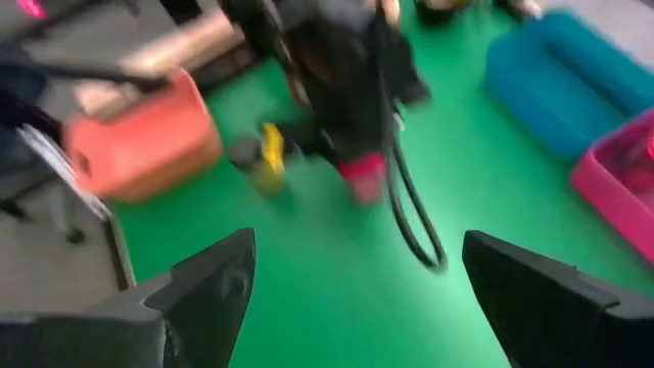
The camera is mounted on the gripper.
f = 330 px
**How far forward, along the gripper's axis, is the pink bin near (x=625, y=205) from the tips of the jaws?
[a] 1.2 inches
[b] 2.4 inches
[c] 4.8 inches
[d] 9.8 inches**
[d]

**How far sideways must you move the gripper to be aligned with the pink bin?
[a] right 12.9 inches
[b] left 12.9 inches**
[a]

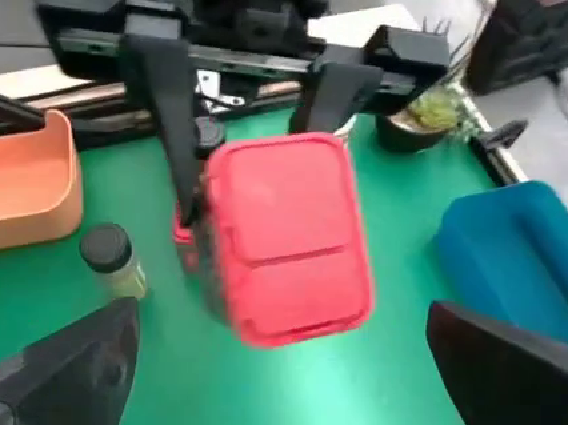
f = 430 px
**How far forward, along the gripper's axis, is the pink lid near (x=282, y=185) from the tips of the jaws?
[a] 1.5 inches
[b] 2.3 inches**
[a]

